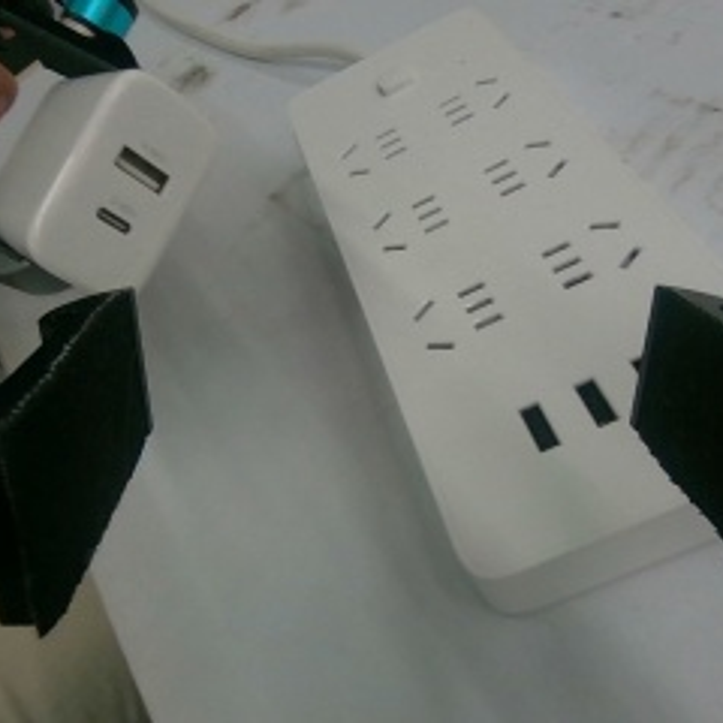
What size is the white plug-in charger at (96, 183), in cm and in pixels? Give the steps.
Actual size ≈ 4.6 cm
Edge pixels: (51, 269), (153, 78)
Apparent size = √((153 - 51)² + (269 - 78)²) = 217 px
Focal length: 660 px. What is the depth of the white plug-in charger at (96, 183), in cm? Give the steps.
Distance = focal length · actual size / apparent size = 660 · 4.6 / 217 = 14.0 cm
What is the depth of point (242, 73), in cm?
36.7
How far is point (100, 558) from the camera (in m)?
0.217
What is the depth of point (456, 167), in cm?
21.3
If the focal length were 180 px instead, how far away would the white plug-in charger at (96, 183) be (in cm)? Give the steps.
Distance = focal length · actual size / apparent size = 180 · 4.6 / 217 = 3.8 cm
